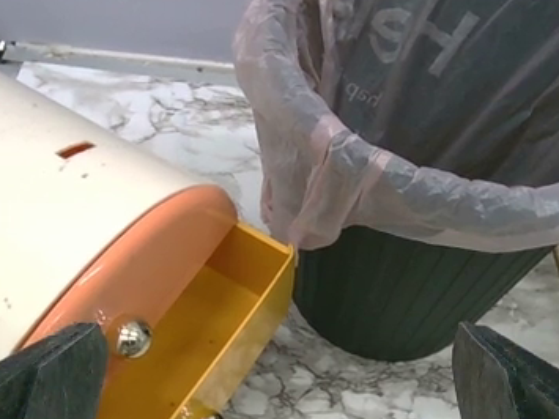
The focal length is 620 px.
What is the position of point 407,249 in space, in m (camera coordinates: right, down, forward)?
(0.072, 0.023, 0.344)

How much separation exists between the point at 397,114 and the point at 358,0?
0.110 m

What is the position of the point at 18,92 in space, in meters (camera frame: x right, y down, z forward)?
(-0.146, -0.065, 0.356)

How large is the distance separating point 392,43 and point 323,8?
0.269 ft

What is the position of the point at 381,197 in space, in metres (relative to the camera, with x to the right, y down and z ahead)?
(0.049, -0.005, 0.293)

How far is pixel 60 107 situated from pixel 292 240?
15.2 centimetres

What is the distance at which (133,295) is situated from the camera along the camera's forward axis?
0.297 metres

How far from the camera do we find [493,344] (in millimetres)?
120

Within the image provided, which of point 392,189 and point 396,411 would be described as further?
point 396,411

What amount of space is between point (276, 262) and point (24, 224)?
0.513 feet

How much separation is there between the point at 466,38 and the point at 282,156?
0.194 metres

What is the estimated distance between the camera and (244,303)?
16.93 inches

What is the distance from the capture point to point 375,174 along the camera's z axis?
28.6 centimetres

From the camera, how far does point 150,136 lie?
2.111 feet

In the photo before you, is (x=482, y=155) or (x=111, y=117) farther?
(x=111, y=117)

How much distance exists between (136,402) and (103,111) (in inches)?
14.32

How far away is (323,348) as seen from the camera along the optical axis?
519mm

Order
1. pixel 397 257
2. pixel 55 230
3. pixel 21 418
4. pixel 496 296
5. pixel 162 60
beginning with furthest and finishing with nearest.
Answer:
pixel 162 60 > pixel 496 296 > pixel 397 257 > pixel 55 230 > pixel 21 418

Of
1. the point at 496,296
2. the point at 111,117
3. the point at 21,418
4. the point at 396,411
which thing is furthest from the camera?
the point at 111,117

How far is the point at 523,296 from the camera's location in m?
0.558

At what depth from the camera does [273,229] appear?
0.415 metres

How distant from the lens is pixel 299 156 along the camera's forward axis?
0.340 m

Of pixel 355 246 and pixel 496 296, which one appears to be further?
pixel 496 296
